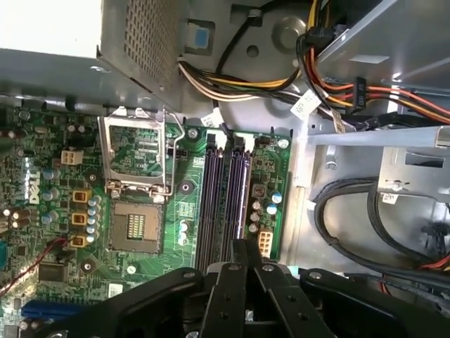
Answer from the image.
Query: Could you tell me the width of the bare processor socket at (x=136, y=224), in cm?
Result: Around 4.0 centimeters, I'd say.
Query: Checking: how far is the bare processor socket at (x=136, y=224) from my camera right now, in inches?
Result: I'd estimate 8.8 inches.
